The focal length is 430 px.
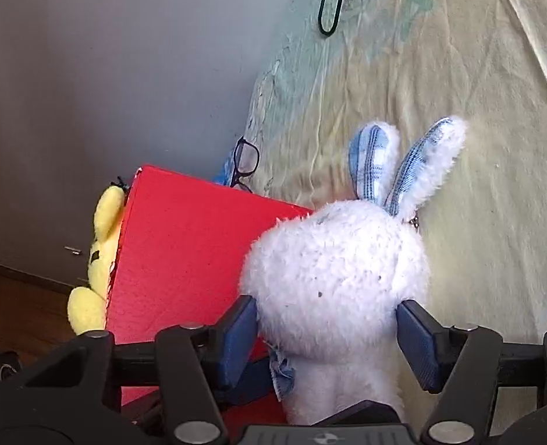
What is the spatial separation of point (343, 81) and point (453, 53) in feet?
0.501

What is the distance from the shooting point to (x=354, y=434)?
0.059 meters

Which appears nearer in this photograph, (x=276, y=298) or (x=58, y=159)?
(x=276, y=298)

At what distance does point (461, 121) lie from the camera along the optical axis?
0.165 m

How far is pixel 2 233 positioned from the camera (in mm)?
1912

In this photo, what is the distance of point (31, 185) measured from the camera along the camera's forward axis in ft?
4.433

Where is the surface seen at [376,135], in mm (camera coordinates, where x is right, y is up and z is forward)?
(43, 37, 177)

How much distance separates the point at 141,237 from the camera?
26.6cm

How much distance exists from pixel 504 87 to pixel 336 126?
181 mm

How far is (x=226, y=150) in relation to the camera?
1.037 meters

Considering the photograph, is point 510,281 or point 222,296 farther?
point 222,296

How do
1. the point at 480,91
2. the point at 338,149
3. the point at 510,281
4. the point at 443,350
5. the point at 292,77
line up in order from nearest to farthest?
the point at 443,350 → the point at 510,281 → the point at 480,91 → the point at 338,149 → the point at 292,77

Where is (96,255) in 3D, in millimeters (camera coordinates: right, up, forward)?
(-116, -22, 266)

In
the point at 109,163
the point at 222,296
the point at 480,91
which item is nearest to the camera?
the point at 480,91

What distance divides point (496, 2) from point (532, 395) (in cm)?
16.2

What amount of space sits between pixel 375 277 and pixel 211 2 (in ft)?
2.124

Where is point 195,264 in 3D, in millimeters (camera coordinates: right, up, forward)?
(-50, -27, 273)

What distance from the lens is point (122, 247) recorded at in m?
0.259

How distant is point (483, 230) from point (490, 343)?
0.073m

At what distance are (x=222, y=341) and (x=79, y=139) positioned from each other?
1.110 metres

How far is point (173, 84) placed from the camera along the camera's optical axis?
2.746 feet

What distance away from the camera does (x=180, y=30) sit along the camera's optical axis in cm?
70.2

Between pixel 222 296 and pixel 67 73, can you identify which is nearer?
pixel 222 296
